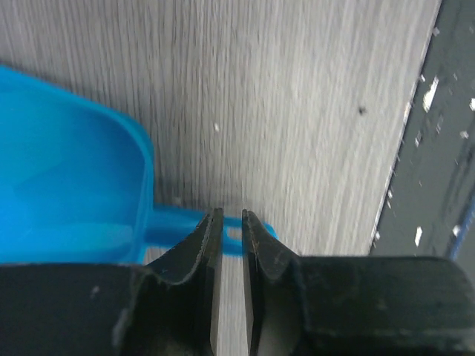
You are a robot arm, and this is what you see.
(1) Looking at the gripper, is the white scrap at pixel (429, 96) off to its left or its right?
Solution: For the white scrap at pixel (429, 96), it's right.
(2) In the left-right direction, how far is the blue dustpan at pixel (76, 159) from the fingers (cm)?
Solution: Around 8.2 centimetres to the left.
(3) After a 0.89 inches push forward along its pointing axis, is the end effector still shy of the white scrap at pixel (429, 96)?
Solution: yep
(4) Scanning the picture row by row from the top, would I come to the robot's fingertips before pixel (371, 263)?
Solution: Yep.
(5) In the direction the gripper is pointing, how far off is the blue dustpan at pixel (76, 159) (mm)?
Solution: That'd be 25 millimetres.
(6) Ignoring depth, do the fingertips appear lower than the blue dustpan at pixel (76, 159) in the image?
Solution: Yep.
